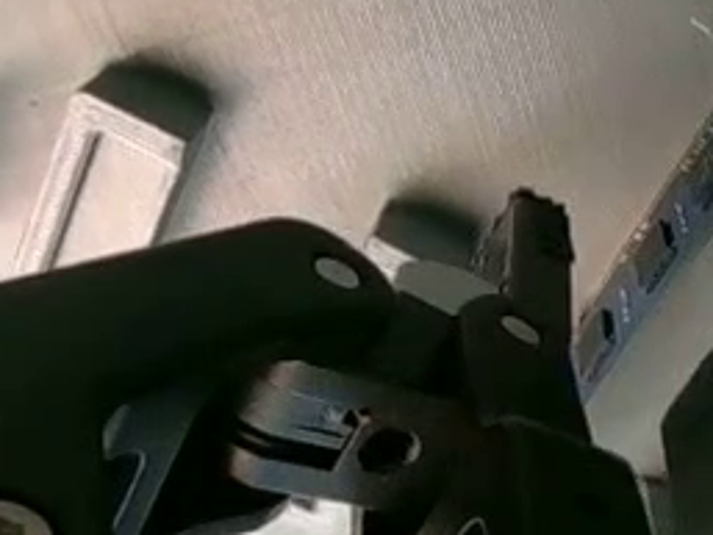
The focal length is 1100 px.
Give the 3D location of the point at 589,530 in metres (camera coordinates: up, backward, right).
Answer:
(-0.022, -0.087, 0.019)

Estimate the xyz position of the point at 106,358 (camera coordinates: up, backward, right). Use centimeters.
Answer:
(-0.8, -9.4, -2.0)

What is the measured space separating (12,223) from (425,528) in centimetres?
11.6

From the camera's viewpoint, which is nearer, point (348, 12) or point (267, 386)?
point (267, 386)

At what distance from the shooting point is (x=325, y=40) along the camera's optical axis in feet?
0.572

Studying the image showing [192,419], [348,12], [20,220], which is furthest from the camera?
[20,220]

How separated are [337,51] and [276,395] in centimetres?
8.3

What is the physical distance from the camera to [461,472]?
102mm

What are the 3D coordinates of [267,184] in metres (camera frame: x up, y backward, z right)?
(0.013, -0.186, -0.014)

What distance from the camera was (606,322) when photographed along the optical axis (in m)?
0.173

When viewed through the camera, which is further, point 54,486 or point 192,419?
point 192,419

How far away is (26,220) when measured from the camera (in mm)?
196

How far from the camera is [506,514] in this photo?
8.9 cm

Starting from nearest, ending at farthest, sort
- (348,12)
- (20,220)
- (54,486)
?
1. (54,486)
2. (348,12)
3. (20,220)

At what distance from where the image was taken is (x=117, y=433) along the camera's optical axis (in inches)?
3.58

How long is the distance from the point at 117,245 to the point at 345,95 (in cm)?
4.3

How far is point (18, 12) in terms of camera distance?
7.13 inches

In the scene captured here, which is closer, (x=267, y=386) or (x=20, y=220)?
(x=267, y=386)

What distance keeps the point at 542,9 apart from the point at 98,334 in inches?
3.79

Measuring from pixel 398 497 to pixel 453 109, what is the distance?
0.268 ft

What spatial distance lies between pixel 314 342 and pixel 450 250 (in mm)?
75

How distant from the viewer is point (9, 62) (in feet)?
0.606

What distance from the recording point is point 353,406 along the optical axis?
0.106m
